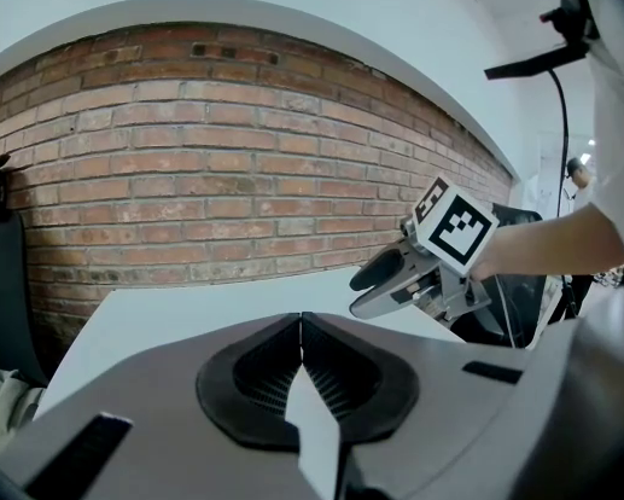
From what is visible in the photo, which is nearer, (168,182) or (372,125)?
(168,182)

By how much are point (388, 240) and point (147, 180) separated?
0.826 metres

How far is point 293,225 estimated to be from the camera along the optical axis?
0.527 meters

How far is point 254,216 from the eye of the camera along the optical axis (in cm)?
46.9

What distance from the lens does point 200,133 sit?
1.102 feet

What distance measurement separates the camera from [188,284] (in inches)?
17.91

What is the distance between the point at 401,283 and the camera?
0.593 feet

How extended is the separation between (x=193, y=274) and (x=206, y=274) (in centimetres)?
3.7

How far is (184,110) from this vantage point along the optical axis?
0.296 meters

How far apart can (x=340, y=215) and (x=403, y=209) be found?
1.054 feet

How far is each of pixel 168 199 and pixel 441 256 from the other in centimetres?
52.9

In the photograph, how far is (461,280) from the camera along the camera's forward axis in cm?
15.9

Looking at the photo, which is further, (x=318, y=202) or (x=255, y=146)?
(x=318, y=202)

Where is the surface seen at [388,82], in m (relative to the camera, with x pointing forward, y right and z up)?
(0.474, 0.286, 0.589)

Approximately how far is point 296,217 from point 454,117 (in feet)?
3.024

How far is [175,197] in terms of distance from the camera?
1.203ft

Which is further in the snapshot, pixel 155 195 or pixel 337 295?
pixel 337 295

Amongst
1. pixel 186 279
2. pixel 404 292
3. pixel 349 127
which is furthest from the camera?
pixel 349 127

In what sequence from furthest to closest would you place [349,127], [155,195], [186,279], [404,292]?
[349,127] > [186,279] > [155,195] > [404,292]

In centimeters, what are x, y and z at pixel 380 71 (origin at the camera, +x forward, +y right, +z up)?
(44.6, 25.4, 61.1)

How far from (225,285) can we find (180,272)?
0.431ft

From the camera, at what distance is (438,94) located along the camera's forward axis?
0.471 m

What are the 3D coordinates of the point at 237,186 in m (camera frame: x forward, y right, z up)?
(0.422, -0.190, 0.160)
